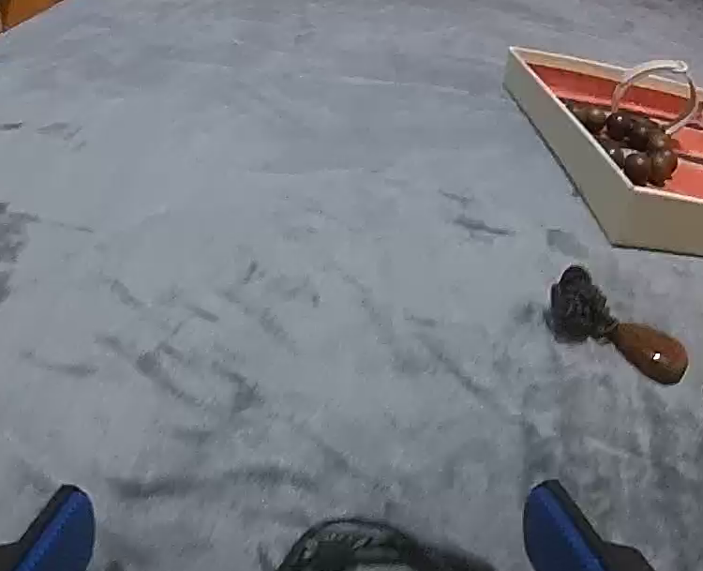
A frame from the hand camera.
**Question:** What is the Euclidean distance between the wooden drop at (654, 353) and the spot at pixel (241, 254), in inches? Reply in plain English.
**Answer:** Approximately 7.0 inches.

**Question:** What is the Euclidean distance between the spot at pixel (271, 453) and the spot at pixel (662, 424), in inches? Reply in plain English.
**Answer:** Approximately 5.6 inches.

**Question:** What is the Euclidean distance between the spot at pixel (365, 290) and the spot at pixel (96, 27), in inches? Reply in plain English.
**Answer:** Approximately 18.9 inches.

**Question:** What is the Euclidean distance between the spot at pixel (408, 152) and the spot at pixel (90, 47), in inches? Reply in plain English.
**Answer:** Approximately 13.1 inches.

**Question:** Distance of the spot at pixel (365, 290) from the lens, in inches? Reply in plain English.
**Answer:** 9.1 inches, roughly.

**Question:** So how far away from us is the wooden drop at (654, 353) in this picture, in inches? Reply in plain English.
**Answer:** Its depth is about 8.3 inches.

